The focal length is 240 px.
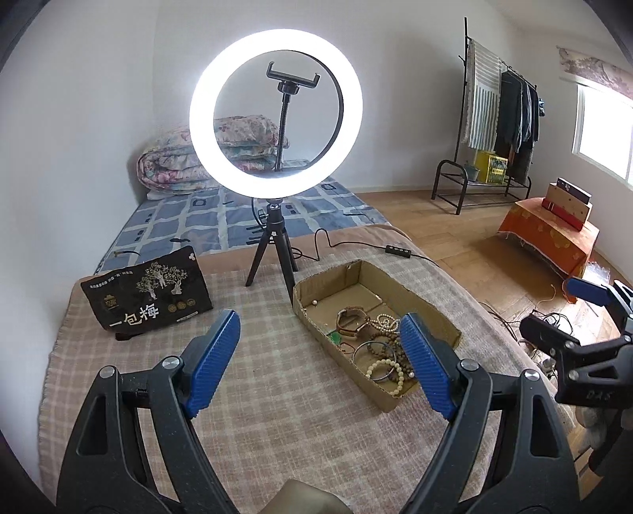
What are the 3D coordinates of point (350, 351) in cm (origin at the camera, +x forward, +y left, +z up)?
(37.0, -5.4, -16.6)

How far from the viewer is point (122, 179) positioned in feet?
2.530

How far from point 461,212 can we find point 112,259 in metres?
2.199

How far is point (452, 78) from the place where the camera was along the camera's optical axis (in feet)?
5.117

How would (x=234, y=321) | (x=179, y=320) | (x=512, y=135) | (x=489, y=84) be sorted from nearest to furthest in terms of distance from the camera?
(x=234, y=321)
(x=179, y=320)
(x=489, y=84)
(x=512, y=135)

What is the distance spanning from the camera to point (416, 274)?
0.544 meters

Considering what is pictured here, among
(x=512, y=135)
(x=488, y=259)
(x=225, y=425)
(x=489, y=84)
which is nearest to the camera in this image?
(x=225, y=425)

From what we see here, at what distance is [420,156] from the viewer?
1.923 m

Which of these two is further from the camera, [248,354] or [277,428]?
[248,354]

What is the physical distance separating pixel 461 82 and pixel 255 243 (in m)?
2.376

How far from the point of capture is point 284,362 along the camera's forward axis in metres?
0.354

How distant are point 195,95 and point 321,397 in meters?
0.427

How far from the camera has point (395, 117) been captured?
5.466 ft

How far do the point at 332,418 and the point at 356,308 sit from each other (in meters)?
0.200

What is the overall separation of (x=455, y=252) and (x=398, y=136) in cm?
108.5

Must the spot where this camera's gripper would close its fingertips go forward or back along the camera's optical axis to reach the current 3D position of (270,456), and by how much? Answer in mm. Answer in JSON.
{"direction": "forward", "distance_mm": 92}

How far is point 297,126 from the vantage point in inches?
59.45

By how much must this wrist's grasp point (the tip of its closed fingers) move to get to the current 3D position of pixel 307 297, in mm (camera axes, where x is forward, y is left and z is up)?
(320, 18, -56)

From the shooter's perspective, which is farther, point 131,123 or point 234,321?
point 131,123

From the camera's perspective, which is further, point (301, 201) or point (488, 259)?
point (488, 259)

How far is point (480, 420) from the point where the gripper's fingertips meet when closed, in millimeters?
99

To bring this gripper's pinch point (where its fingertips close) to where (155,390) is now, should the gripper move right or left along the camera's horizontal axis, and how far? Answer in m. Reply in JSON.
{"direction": "left", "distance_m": 0.052}

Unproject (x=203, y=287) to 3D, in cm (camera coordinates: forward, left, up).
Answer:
(40.5, 20.6, -6.8)

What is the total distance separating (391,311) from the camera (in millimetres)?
443

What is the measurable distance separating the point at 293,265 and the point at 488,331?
448 millimetres

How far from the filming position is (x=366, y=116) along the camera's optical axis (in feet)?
5.263

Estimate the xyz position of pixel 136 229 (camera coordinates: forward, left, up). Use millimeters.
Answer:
(747, 694, 75)
